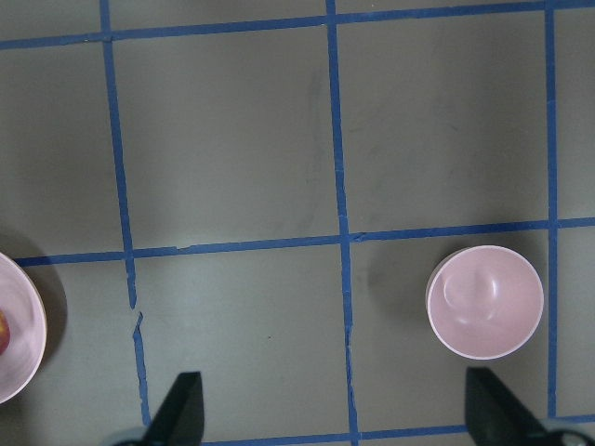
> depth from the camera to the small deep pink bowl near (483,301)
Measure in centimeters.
48.9
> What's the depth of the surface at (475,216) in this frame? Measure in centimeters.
48.5
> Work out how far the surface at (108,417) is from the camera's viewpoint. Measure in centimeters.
50.6
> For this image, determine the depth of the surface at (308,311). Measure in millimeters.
495
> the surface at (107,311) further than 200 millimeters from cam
Yes.
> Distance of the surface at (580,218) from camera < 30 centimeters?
No.
